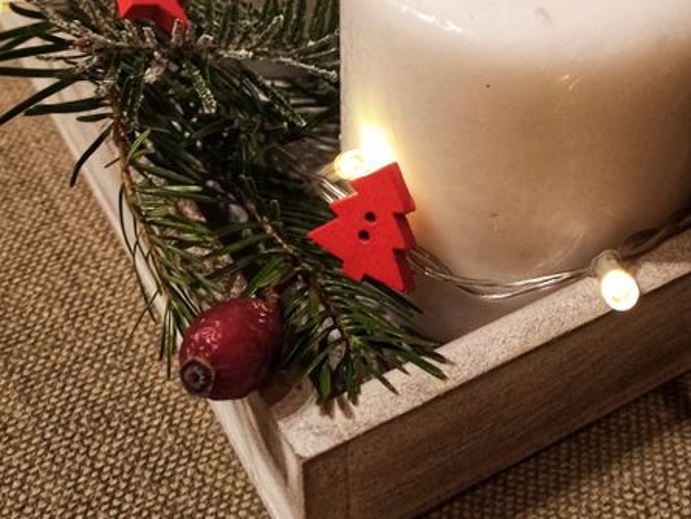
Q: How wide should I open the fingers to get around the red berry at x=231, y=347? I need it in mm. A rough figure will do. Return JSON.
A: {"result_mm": 17}
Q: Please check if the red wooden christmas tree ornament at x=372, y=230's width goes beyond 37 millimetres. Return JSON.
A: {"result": false}
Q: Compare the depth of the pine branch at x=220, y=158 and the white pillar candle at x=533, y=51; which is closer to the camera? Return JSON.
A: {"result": "white pillar candle"}
